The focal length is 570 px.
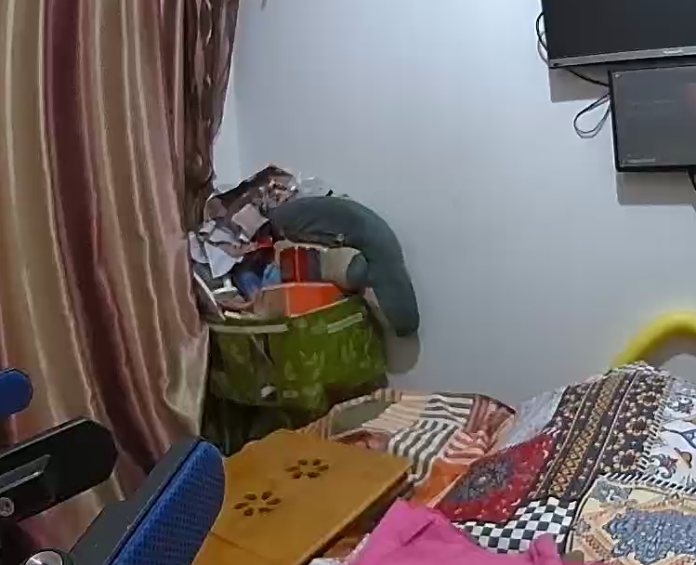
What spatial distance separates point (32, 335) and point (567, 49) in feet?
5.687

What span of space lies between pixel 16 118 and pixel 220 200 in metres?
0.871

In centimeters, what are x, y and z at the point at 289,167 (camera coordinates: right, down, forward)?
(-23.7, -44.4, 221.4)

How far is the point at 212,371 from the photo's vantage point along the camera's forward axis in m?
1.934

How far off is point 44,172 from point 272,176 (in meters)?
0.886

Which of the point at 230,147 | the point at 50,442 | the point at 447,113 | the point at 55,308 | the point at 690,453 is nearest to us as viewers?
the point at 50,442

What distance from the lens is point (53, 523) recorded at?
1.429 m

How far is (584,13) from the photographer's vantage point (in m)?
1.381

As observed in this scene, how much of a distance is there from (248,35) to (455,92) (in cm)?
103.5

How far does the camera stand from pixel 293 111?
7.110ft

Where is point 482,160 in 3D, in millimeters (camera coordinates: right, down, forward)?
(413, -384, 1732)

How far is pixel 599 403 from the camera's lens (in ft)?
2.764

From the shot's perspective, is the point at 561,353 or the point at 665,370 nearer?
the point at 665,370

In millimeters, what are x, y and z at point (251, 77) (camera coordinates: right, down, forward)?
(-428, -846, 2282)

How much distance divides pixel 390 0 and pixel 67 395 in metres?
1.651

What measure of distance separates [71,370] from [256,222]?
0.831 meters

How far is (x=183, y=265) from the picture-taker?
6.428 feet

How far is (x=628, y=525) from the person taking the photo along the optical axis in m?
0.567

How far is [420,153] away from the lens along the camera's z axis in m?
1.861

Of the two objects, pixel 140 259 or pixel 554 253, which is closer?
pixel 554 253

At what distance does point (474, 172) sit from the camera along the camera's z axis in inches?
69.19

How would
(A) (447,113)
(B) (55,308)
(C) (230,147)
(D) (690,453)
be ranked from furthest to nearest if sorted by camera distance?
(C) (230,147) > (A) (447,113) > (B) (55,308) > (D) (690,453)

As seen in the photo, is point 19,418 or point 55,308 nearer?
point 19,418
